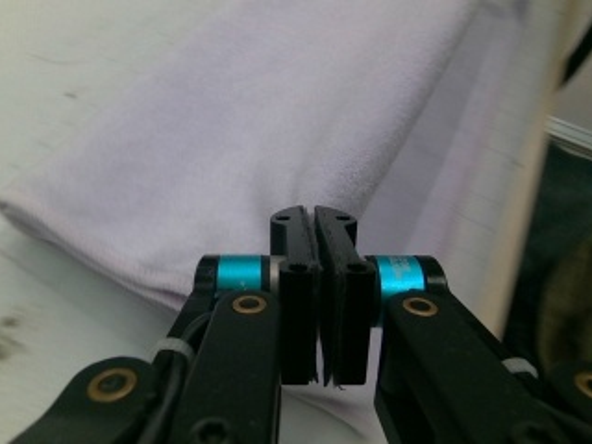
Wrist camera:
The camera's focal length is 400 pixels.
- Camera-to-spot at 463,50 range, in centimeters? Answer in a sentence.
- In camera coordinates, the spot at 463,50 has a depth of 30.0 cm.
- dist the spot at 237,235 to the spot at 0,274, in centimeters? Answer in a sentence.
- Measured in 3D, the distance from the spot at 237,235 to the spot at 0,274 is 10.8 cm.
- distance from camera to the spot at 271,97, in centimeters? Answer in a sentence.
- From the lens, the spot at 271,97 is about 22.9 cm away.
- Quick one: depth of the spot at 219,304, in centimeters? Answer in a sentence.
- Looking through the camera, the spot at 219,304 is about 7.2 cm away.
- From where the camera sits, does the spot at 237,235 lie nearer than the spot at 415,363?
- no
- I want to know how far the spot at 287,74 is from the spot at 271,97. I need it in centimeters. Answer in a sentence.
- Measured point to point, the spot at 287,74 and the spot at 271,97 are 2.1 cm apart.
